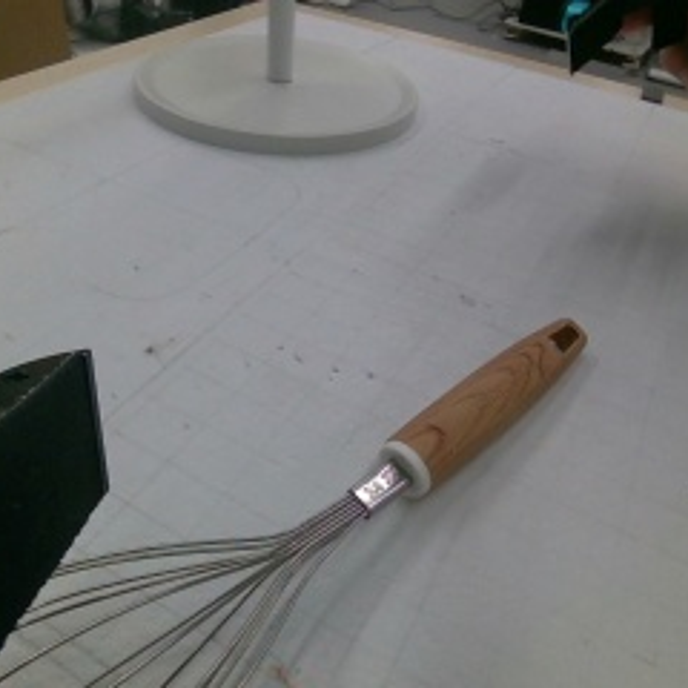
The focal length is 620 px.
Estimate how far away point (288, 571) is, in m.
0.187
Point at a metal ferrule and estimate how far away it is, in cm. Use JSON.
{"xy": [385, 483], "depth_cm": 19.7}
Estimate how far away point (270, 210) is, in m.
0.345
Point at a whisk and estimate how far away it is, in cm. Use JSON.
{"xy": [250, 571], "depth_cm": 18.6}
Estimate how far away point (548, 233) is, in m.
0.358
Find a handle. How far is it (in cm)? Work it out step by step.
Pixel: (437, 442)
Edge pixels: (468, 378), (506, 425)
Apparent size = sqrt((506 - 468)^2 + (425 - 378)^2) = 60 px
Actual size ≈ 2.1 cm
Depth = focal length * actual size / apparent size = 620 * 2.1 / 60 = 21.7 cm
